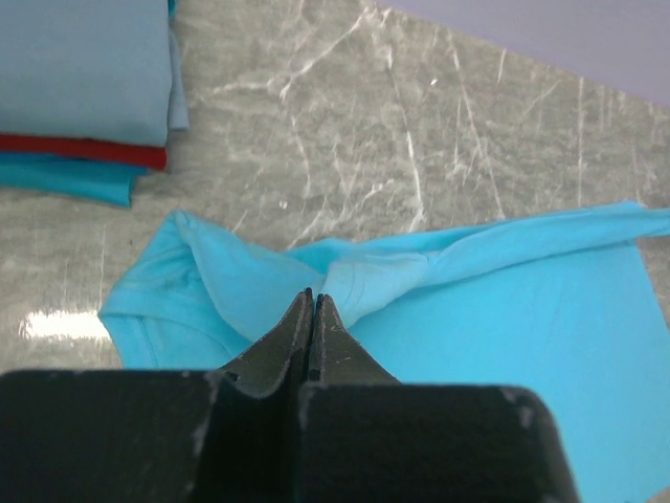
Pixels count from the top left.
Report the point-to-point distance between the point at (257, 238) and the point at (373, 468).
(1) 48 centimetres
(2) 99 centimetres
(3) 69 centimetres
(4) 33 centimetres
Answer: 4
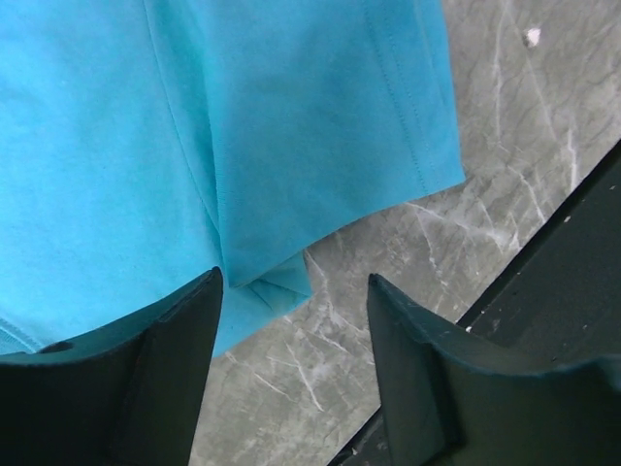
Report the point-to-point distance between the point at (507, 33) and the point at (149, 141).
(1) 10 centimetres
(2) 6 centimetres
(3) 26 centimetres
(4) 16 centimetres
Answer: 4
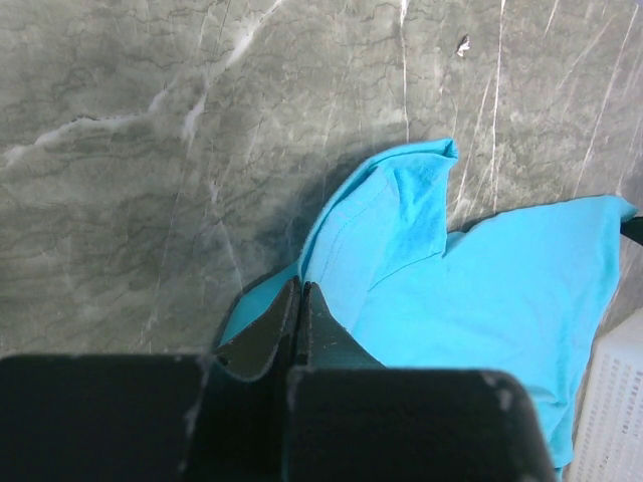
Report the point-to-point distance between the point at (216, 108) and the point at (363, 26).
(1) 21 centimetres
(2) 10 centimetres
Answer: 2
